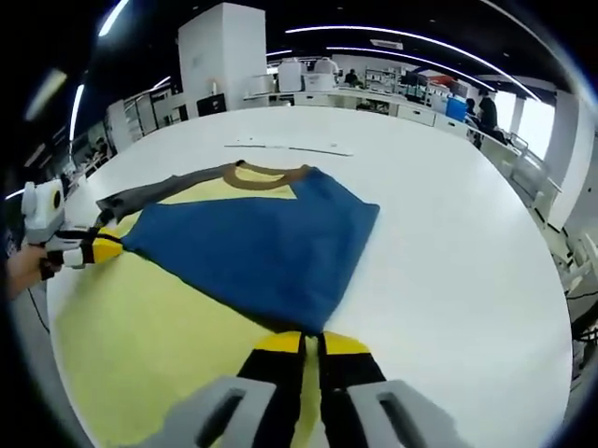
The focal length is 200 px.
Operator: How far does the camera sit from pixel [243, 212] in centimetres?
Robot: 20.4 centimeters
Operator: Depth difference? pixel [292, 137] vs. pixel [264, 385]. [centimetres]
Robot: 34.5 centimeters
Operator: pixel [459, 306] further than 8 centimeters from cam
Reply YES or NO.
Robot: YES
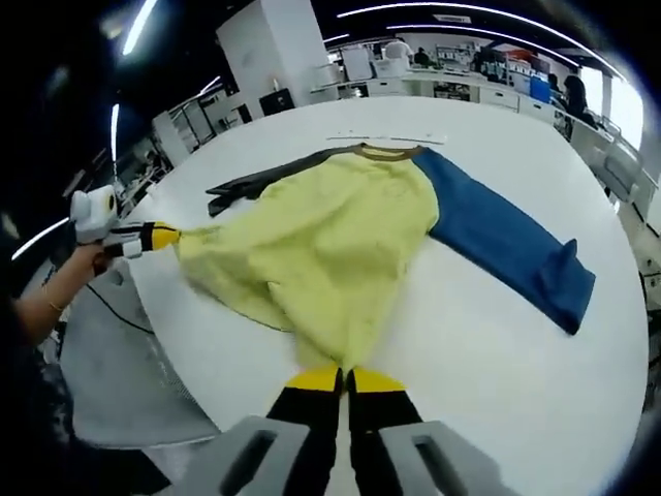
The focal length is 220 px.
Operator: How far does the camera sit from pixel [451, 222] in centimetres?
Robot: 22.8 centimeters
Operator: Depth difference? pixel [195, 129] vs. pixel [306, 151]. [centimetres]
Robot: 361.5 centimeters
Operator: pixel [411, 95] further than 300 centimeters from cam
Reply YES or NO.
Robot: NO
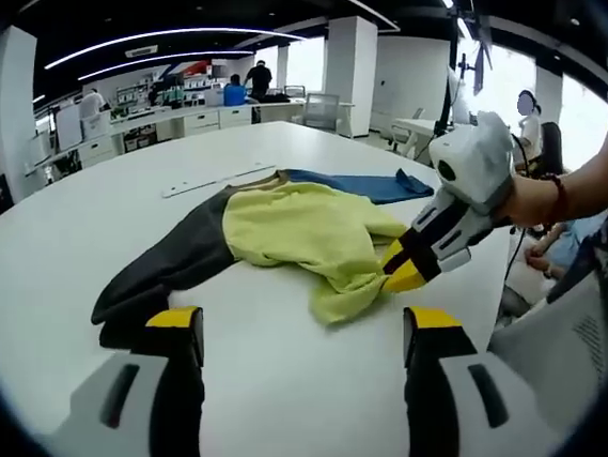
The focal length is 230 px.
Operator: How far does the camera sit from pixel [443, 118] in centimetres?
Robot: 74.4 centimeters
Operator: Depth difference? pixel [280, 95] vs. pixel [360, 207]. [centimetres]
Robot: 222.9 centimeters
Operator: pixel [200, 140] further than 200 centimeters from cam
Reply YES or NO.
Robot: NO
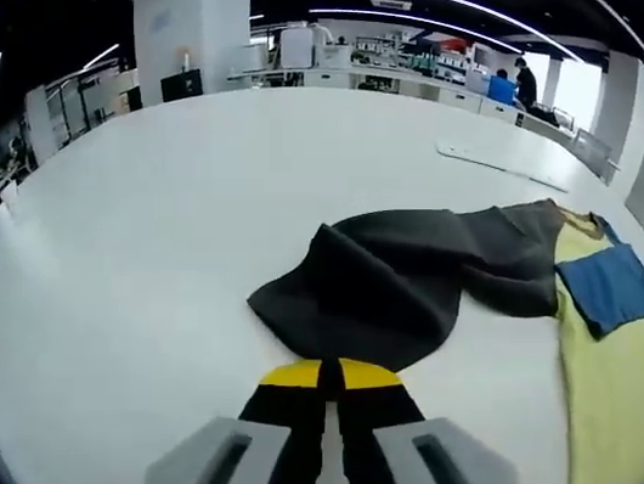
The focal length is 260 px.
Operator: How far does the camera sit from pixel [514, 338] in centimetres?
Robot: 12.9 centimeters
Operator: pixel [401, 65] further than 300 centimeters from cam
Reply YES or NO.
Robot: YES
